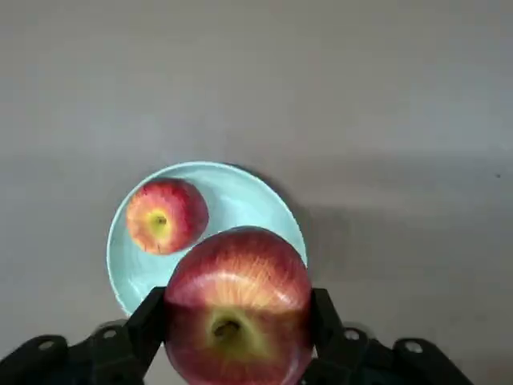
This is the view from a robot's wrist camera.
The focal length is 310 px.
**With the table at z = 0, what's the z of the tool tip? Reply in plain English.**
I'd estimate 6.4 inches.

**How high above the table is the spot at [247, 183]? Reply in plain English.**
Its height is 0.6 inches.

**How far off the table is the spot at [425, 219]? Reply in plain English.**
It's 0.0 inches up.

